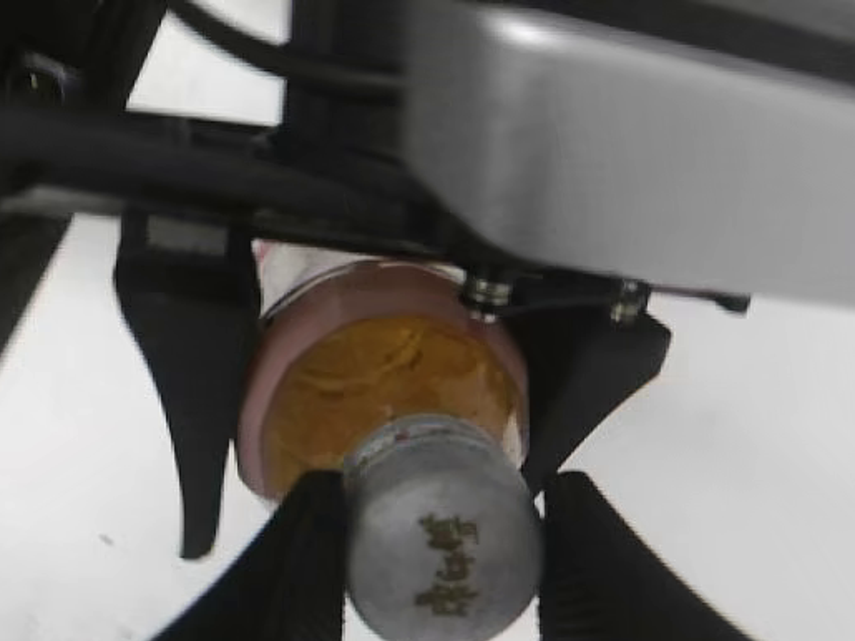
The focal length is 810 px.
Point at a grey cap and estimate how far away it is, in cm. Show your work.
Position in the image: (444, 563)
Opposite edges: (351, 536), (540, 530)
Apparent size = √((540 - 351)² + (536 - 530)²) = 189 px
True size ≈ 2.5 cm
Depth = focal length × true size / apparent size = 810 × 2.5 / 189 = 10.7 cm
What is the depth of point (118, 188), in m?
0.130
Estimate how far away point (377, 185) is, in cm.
12.7
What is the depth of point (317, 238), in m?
0.145
